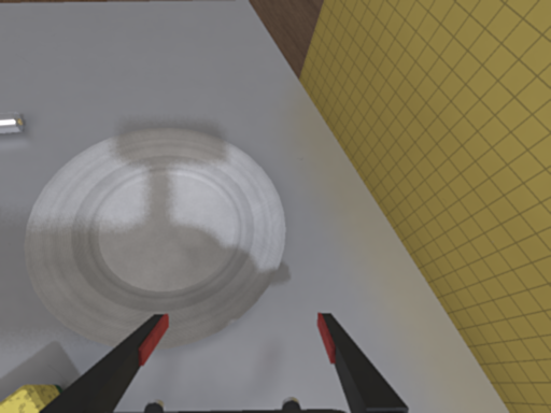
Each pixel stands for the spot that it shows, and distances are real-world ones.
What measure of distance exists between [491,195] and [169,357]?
322 mm

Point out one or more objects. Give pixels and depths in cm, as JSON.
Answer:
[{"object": "plate", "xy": [155, 237], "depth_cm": 21.3}]

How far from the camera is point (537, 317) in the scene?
29.8 cm

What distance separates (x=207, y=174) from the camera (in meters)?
0.243

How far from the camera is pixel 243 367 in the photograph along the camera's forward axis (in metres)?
0.188

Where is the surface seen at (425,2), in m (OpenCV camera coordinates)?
(0.155, -0.210, 0.317)

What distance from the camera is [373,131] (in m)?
0.432

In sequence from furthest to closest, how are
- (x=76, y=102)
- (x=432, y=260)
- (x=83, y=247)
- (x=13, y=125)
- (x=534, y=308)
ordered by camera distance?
(x=432, y=260) → (x=534, y=308) → (x=76, y=102) → (x=13, y=125) → (x=83, y=247)

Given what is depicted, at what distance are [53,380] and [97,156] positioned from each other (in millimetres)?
141

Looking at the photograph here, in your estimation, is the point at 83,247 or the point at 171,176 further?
the point at 171,176

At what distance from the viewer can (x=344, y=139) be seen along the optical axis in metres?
0.495

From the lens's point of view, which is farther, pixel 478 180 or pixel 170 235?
pixel 478 180

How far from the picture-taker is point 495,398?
0.209 metres

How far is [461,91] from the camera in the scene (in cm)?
30.8

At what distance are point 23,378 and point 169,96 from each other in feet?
0.763

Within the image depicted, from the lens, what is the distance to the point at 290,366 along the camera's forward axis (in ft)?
0.634

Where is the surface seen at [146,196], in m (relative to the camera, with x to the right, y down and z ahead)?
(-0.095, -0.008, 0.227)

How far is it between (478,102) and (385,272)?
195mm
